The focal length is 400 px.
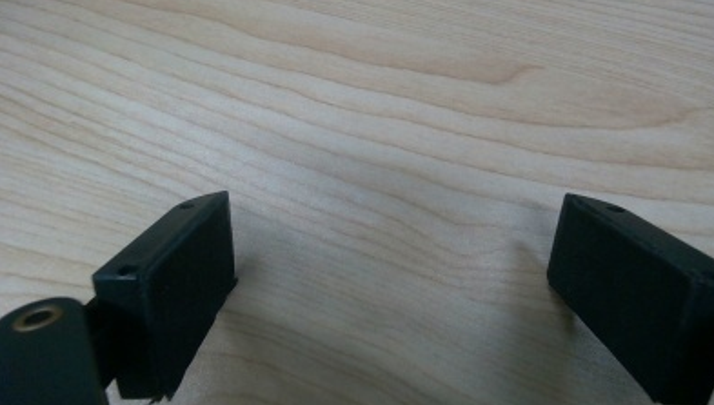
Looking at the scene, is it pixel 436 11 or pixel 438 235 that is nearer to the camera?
pixel 438 235

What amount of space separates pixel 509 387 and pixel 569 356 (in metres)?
0.017

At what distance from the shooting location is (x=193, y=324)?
2.90 inches

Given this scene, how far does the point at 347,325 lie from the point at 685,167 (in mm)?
109

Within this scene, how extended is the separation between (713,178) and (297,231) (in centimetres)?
12.1

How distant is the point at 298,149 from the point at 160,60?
63mm

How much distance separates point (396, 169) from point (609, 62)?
0.087 m

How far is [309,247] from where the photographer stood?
4.15 inches

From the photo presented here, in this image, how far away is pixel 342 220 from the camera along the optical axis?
0.358 feet

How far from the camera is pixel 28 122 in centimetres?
12.4

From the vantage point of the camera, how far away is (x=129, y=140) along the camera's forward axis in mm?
121

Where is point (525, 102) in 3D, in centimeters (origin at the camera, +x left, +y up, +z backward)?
(-5.5, 3.2, -12.8)

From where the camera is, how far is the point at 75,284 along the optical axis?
0.101 m

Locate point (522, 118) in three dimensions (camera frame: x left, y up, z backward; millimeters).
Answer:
(-52, 26, -125)

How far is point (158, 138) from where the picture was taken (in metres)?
0.121

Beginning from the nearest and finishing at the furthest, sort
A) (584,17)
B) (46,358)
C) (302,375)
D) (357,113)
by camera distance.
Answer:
(46,358)
(302,375)
(357,113)
(584,17)

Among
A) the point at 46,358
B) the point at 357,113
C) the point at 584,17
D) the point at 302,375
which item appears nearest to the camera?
the point at 46,358

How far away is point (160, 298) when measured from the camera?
0.063 meters

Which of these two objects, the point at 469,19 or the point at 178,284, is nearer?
the point at 178,284

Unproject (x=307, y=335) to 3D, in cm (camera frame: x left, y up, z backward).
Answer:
(1.2, -3.2, -9.6)

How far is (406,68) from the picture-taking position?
0.440 ft

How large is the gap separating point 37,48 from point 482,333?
17.5 cm

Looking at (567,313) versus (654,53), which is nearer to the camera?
(567,313)
